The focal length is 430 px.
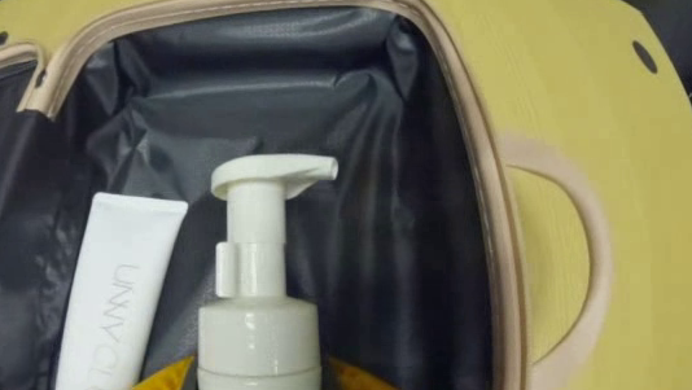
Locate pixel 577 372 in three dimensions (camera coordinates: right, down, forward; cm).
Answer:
(16.1, 12.7, 22.9)

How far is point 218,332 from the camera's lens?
0.110 metres

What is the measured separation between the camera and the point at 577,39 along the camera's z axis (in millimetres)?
357

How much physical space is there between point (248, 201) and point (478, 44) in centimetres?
30.6

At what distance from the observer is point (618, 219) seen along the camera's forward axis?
0.273m

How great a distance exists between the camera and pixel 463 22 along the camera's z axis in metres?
0.359

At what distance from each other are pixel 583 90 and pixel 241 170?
32.9 centimetres

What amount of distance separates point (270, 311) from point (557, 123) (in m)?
0.290

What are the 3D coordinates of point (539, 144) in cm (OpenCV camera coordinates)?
(14.9, -4.3, 29.9)

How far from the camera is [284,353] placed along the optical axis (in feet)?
0.359

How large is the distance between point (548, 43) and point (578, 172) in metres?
0.155

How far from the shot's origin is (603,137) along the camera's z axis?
303mm

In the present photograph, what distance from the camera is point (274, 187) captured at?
0.129m

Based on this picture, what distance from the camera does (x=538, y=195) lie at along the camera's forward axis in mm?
281

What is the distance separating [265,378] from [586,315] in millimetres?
237

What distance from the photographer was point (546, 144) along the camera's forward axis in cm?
29.9

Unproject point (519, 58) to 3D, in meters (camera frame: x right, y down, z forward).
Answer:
(0.157, -0.133, 0.337)
